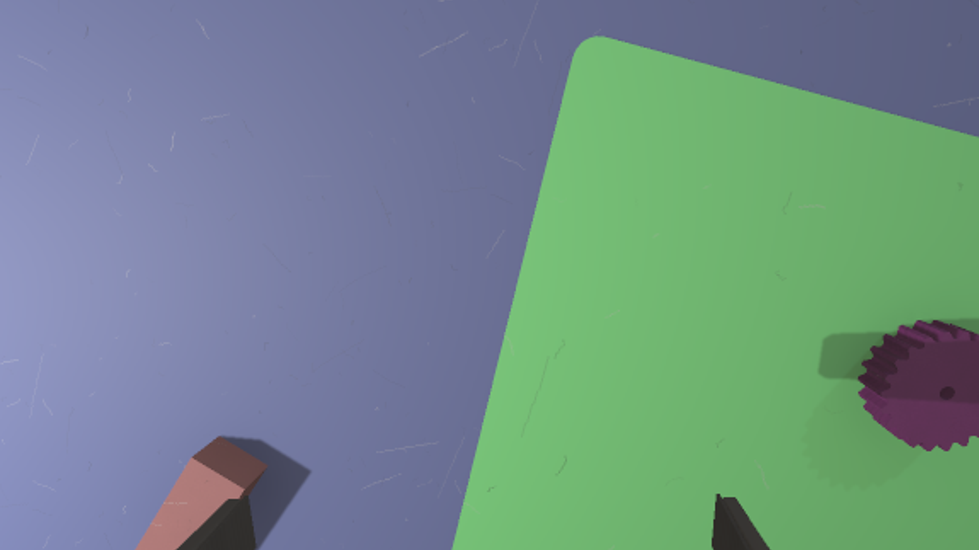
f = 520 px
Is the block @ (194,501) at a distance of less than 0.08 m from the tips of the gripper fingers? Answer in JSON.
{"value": false}
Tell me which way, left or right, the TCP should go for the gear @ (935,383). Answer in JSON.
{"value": "right"}
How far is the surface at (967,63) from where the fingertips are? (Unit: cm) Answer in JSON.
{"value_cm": 23.2}
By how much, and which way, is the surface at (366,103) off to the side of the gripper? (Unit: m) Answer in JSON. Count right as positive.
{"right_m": -0.054}
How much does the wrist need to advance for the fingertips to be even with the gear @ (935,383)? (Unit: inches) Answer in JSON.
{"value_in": 3.3}
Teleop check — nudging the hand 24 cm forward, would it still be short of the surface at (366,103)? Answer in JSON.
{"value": false}
